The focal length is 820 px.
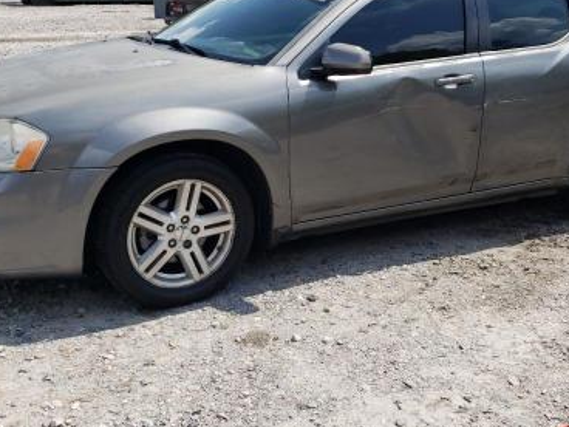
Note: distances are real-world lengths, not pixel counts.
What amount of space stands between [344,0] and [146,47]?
1.19 meters

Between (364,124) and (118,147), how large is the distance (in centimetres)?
131

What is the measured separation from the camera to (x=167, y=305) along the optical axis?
3.95m

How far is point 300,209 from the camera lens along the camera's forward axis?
4.19m

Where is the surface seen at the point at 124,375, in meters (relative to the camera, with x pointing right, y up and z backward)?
(-0.64, -0.65, -3.40)

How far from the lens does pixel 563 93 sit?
4878 millimetres

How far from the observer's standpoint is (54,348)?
3607 millimetres

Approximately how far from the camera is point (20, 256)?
12.0 ft

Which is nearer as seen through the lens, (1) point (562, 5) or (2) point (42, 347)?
(2) point (42, 347)

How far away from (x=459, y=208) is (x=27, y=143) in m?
2.50

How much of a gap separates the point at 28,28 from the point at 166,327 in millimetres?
15538

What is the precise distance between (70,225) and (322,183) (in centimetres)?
127

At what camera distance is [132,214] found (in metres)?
3.76

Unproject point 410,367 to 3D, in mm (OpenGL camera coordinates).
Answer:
(534, -649, -3480)

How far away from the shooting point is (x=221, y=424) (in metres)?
3.05

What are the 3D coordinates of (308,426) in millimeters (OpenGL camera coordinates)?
(90, -779, -3056)

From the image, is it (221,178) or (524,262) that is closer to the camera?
(221,178)

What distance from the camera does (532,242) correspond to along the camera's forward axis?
5011 mm

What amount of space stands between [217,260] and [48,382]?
1023mm

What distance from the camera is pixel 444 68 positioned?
4.48 m

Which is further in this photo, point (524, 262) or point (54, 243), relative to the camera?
point (524, 262)
